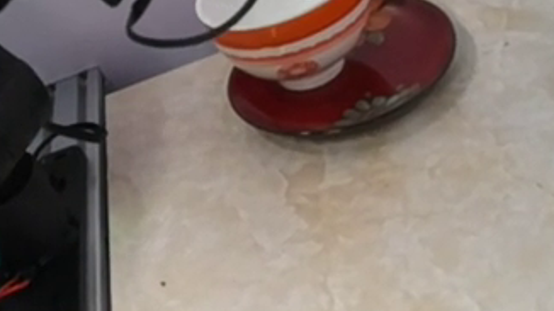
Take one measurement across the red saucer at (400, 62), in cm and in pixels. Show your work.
True size ≈ 15.1 cm
Edges: (252, 125), (453, 24)
Apparent size = √((453 - 252)² + (125 - 24)²) = 225 px
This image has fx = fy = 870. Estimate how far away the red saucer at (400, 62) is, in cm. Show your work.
Distance = focal length × true size / apparent size = 870 × 15.1 / 225 = 58.4 cm
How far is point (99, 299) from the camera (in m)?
0.515
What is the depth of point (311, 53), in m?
0.534
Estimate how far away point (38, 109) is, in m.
0.499
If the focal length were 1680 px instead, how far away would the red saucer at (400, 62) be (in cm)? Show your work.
Distance = focal length × true size / apparent size = 1680 × 15.1 / 225 = 112.7 cm
